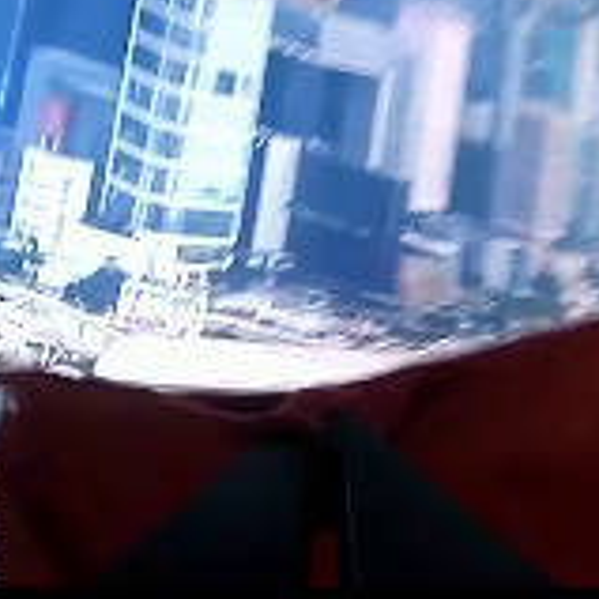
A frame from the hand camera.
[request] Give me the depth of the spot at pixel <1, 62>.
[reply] ~0.33 m
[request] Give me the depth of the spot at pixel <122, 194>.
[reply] ~0.36 m
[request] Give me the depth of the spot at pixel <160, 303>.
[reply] ~0.37 m
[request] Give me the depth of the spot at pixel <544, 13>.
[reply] ~0.46 m
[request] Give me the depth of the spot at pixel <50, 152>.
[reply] ~0.35 m
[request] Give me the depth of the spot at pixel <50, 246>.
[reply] ~0.35 m
